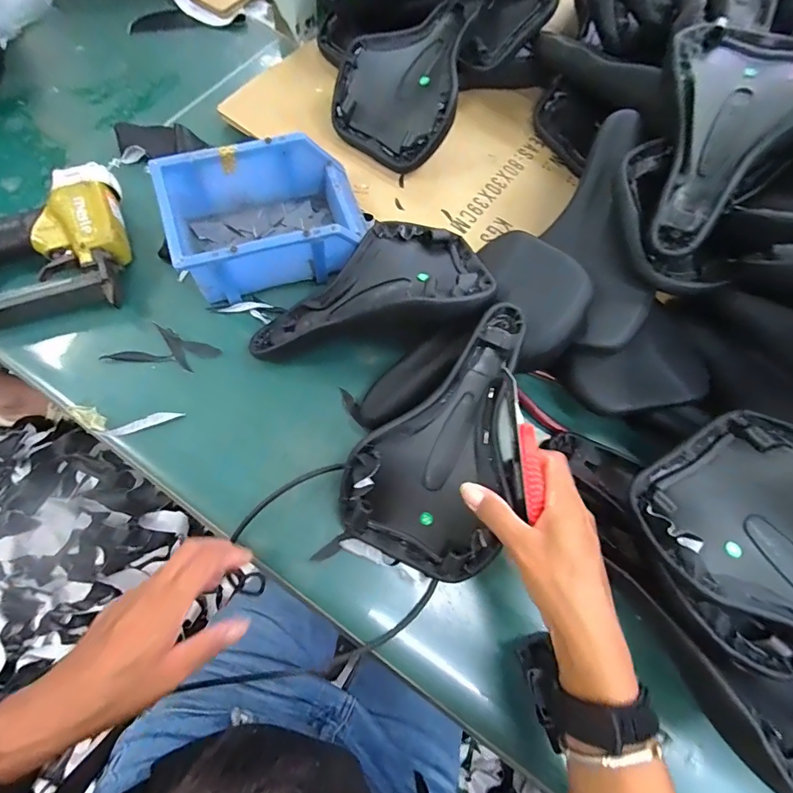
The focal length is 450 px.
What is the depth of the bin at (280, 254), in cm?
43.1
